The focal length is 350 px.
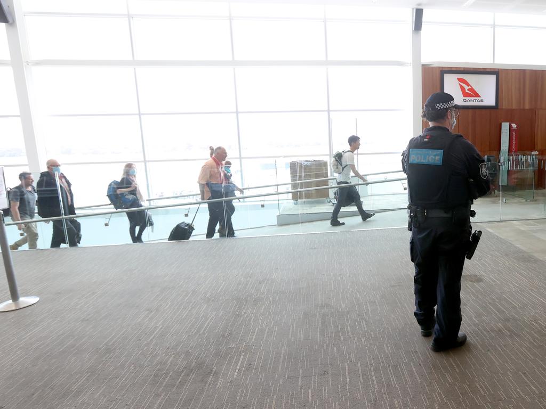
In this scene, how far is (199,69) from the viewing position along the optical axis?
364 inches

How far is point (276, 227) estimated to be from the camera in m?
5.46

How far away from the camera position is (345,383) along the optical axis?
181 cm

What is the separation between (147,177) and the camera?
9773 millimetres

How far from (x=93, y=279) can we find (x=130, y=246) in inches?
51.1

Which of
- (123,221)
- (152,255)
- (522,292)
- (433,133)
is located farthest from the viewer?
(123,221)

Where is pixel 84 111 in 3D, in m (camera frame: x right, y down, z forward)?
(-5.03, -2.50, 9.21)

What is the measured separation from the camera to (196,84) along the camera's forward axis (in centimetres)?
936

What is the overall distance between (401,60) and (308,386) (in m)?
9.50

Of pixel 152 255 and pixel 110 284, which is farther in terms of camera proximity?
pixel 152 255

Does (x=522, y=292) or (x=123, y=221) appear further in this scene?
(x=123, y=221)

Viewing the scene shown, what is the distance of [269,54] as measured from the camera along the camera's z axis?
9.30m

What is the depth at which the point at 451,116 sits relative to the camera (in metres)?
2.02

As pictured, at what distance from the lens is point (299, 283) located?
3.22m

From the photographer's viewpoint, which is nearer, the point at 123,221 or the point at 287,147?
the point at 123,221

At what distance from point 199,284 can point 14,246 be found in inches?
141

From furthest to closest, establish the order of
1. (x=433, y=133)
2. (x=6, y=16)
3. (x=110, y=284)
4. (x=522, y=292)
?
(x=6, y=16), (x=110, y=284), (x=522, y=292), (x=433, y=133)

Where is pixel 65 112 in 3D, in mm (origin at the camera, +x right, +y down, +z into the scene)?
(-5547, -2457, 9227)

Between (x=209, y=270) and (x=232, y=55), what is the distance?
7.20 meters

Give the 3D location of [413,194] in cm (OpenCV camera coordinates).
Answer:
(83, -6, 203)

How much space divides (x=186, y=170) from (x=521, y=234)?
26.1 ft

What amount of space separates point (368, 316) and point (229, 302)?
1139 millimetres

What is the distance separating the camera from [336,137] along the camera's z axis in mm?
9992
